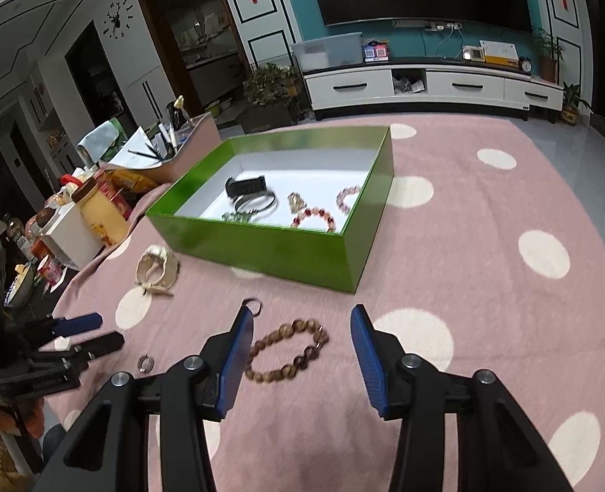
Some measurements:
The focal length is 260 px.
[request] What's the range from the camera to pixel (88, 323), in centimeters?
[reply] around 20.0 centimeters
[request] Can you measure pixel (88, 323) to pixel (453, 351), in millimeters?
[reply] around 347 millimeters
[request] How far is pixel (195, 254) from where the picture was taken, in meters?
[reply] around 0.322 meters
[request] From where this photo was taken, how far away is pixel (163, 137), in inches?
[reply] around 19.8 inches
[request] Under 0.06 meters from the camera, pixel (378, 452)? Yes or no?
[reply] no
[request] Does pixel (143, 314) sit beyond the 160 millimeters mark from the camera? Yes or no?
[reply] yes
